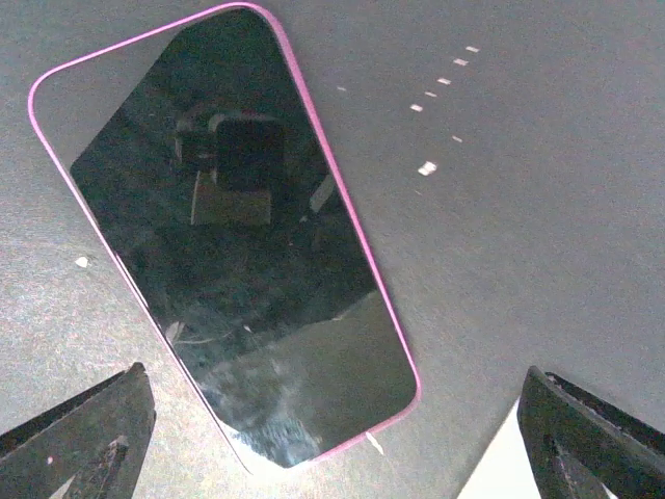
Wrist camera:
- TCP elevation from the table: 5.3 centimeters.
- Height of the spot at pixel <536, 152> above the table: 0.0 centimeters.
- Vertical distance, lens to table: 13.5 centimeters.
